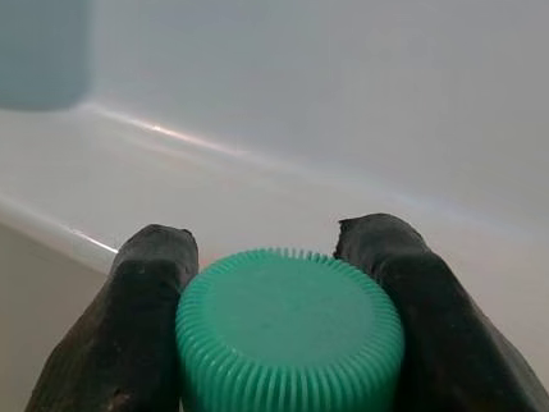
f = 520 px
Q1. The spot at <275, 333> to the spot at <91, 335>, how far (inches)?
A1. approx. 0.9 in

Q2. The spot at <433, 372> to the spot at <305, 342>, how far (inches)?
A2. approx. 0.6 in

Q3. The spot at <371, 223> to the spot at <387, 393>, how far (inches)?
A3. approx. 1.4 in

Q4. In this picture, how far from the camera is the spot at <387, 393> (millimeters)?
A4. approx. 65 mm

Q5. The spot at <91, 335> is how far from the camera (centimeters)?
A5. approx. 6.3 cm

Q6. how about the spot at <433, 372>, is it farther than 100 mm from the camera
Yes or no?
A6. no

